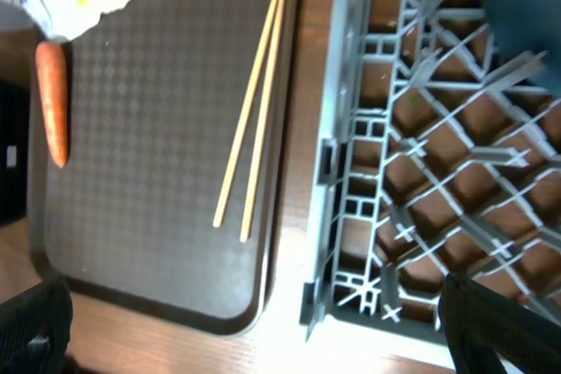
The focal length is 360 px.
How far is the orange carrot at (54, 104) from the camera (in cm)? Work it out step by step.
True size ≈ 13.6 cm
Edge pixels: (49, 42), (59, 166)
Apparent size = √((59 − 49)² + (166 − 42)²) = 124 px
Depth = focal length × true size ÷ apparent size = 360 × 13.6 ÷ 124 = 39.5 cm
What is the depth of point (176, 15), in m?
0.355
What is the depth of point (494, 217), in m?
0.281
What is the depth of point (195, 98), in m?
0.355
